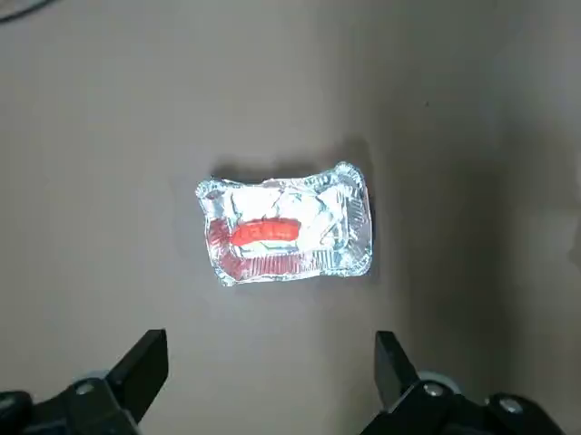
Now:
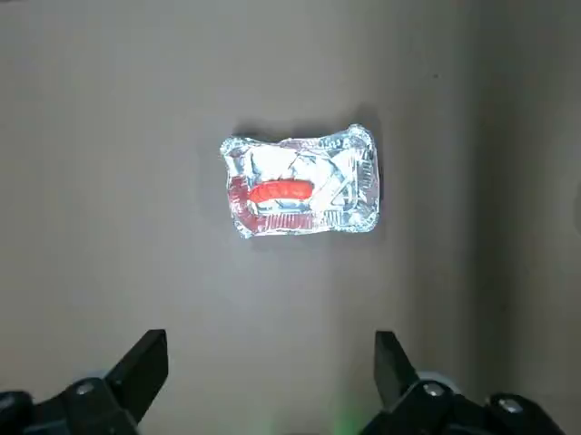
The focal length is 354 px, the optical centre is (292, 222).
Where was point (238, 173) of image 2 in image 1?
[217, 215]
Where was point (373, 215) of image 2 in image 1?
[366, 257]
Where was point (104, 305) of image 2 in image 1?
[79, 360]
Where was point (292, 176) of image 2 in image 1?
[277, 215]
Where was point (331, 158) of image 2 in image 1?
[319, 194]
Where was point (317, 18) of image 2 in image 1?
[296, 46]
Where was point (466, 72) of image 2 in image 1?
[459, 99]
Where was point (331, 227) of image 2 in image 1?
[321, 271]
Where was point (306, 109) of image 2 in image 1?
[288, 143]
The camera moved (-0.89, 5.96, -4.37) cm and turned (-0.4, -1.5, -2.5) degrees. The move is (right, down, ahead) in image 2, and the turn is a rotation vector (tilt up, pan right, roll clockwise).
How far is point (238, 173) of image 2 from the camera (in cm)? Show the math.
Match in image 1: (217, 215)
Lens distortion: small
Corrected for the turn = (217, 215) rotated by (0.4, 1.5, 2.5) degrees = (227, 210)
Disparity in y = 210 - 173 = 37 px
Pixels from centre = 210 - 222 = -12 px
Depth = (focal length * move down - pixels from centre * move ahead) / disparity = (354 * 5.96 - (-12) * (-4.37)) / 37 = (2109.84 - 52.44) / 37 = 2057.4 / 37 = 55.6 cm
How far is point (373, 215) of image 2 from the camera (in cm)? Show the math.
Match in image 1: (366, 257)
Lens distortion: small
Corrected for the turn = (366, 257) rotated by (0.4, 1.5, 2.5) degrees = (374, 258)
Disparity in y = 258 - 215 = 43 px
Pixels from centre = 258 - 222 = 36 px
Depth = (focal length * move down - pixels from centre * move ahead) / disparity = (354 * 5.96 - 36 * (-4.37)) / 43 = (2109.84 - (-157.32)) / 43 = 2267.16 / 43 = 52.7 cm
